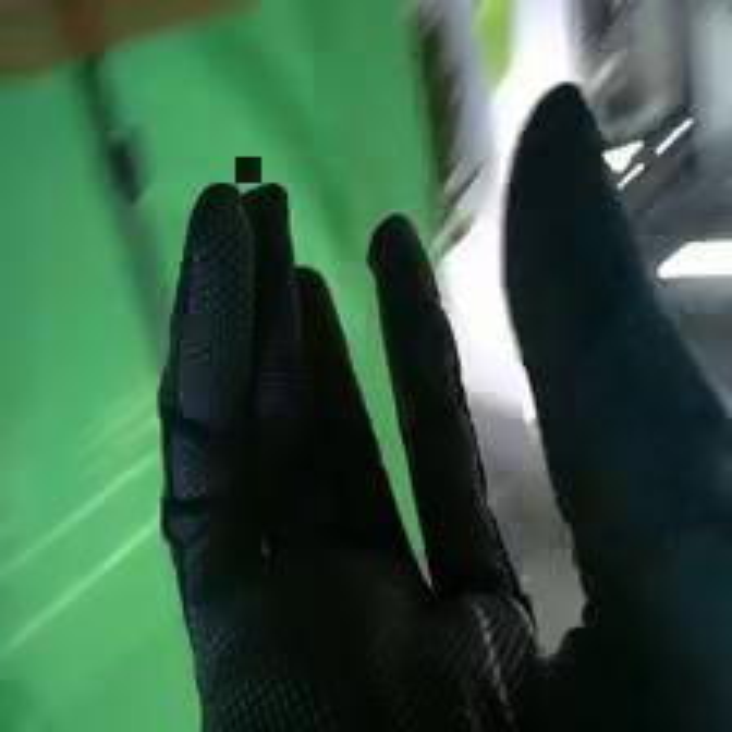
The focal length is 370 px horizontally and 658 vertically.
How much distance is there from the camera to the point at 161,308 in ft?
1.284

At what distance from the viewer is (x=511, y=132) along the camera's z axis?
268.5cm

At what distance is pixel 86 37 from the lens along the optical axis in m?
0.316

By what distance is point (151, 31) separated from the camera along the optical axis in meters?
0.351
